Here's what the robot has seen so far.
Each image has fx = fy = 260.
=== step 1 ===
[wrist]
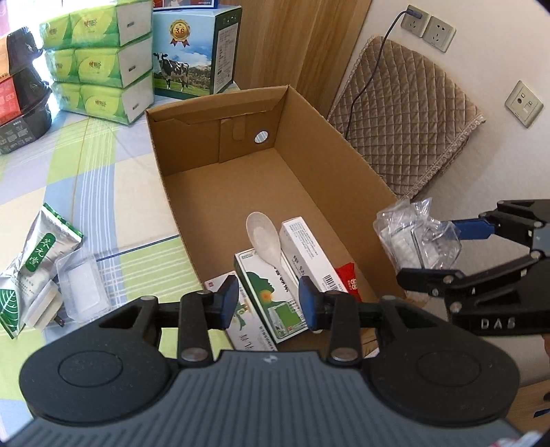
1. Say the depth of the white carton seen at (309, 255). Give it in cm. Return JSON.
{"answer_cm": 26.4}
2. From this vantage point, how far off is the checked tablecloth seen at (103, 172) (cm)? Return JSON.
{"answer_cm": 36.2}
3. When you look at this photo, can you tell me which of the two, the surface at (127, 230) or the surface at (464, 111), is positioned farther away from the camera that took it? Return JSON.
{"answer": "surface at (464, 111)"}
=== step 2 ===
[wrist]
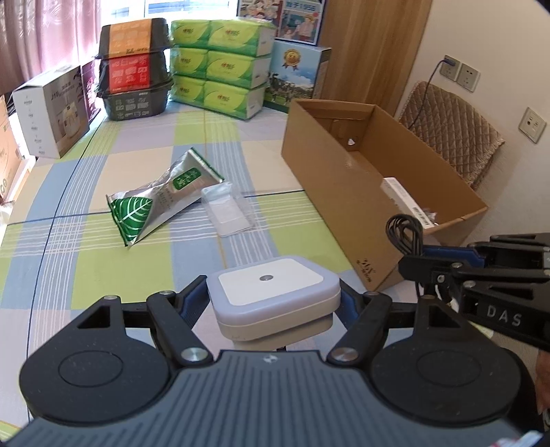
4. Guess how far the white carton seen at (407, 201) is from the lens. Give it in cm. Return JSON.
{"answer_cm": 36.1}
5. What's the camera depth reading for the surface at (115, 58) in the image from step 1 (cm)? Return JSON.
{"answer_cm": 30.4}
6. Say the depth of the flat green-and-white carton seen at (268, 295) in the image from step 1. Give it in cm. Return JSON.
{"answer_cm": 27.3}
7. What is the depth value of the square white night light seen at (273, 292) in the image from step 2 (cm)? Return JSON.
{"answer_cm": 10.9}
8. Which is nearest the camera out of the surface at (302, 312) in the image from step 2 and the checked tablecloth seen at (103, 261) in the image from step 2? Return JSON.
{"answer": "surface at (302, 312) in the image from step 2"}
